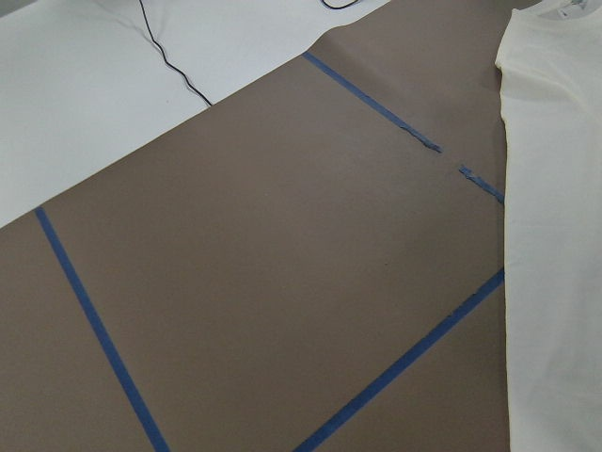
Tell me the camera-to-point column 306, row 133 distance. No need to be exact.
~0.54 metres
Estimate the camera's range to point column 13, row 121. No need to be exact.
~0.77 metres
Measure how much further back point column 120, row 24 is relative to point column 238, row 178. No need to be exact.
~0.38 metres
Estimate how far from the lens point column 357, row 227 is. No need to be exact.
~0.46 metres
